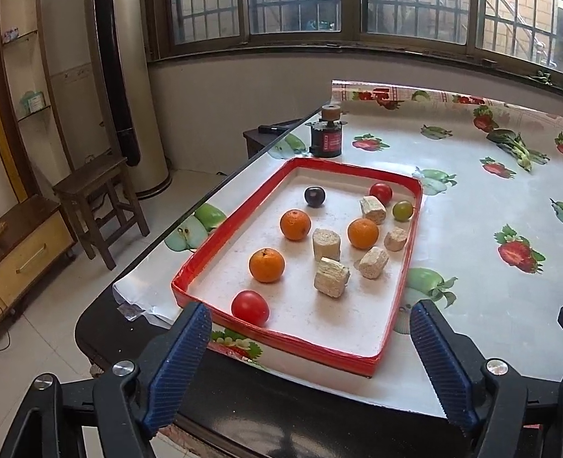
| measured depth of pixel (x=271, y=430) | 19 centimetres |
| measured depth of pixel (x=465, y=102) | 61 centimetres |
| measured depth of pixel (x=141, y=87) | 169 centimetres |
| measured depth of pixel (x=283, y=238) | 37 centimetres |
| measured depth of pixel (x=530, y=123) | 60 centimetres |
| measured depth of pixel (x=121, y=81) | 154 centimetres |
